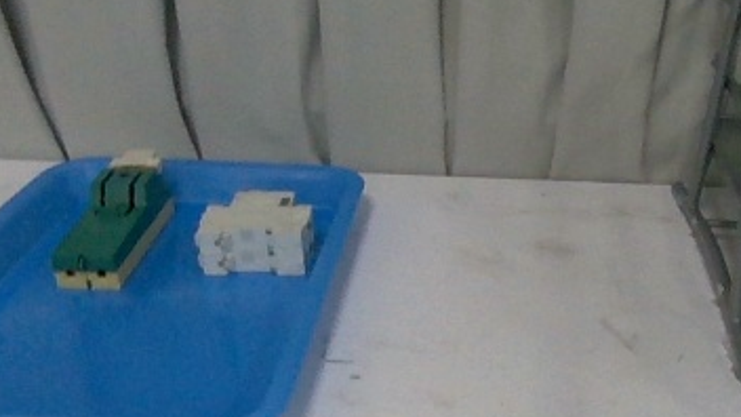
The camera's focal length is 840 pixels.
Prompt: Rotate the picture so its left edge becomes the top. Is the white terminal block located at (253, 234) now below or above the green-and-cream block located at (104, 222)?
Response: below

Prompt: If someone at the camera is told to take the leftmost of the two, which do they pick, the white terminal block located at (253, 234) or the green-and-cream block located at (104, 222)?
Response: the green-and-cream block

